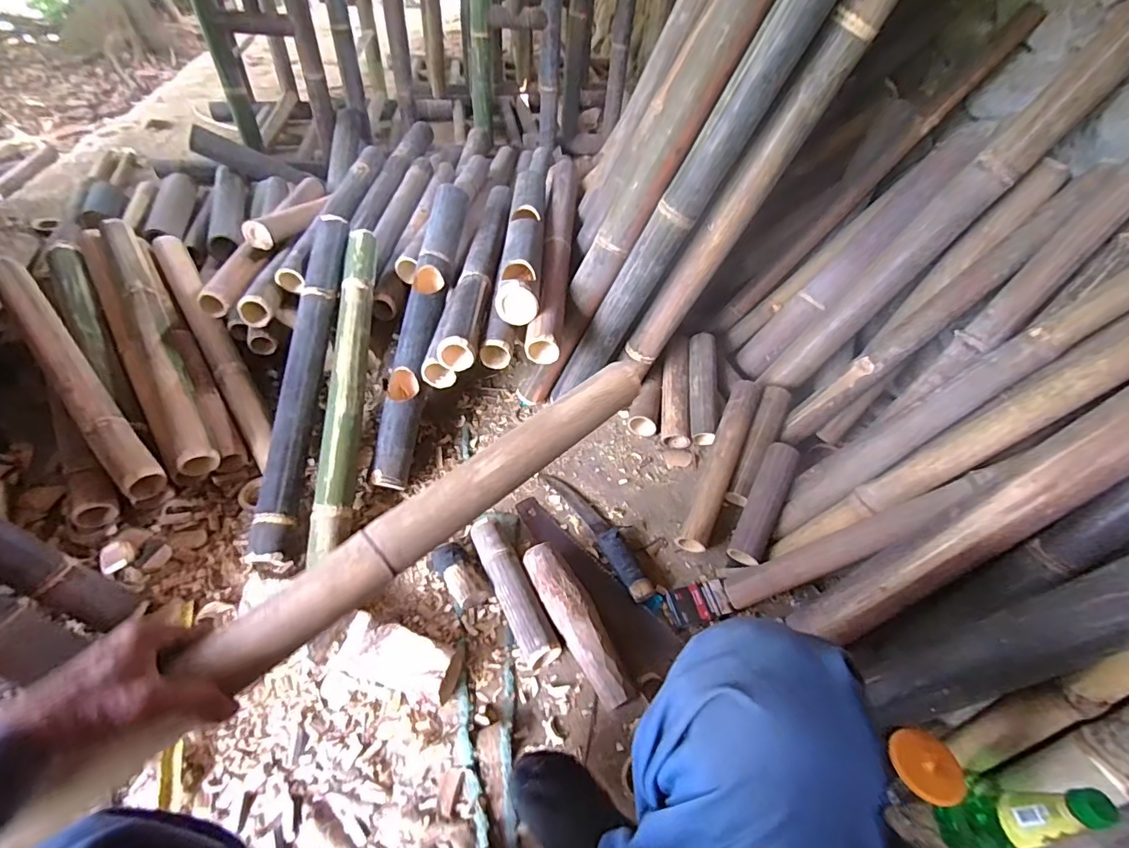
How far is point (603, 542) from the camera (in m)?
0.874
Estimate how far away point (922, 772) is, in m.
0.597
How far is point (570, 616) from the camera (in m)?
0.729
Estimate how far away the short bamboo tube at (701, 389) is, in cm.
106.7
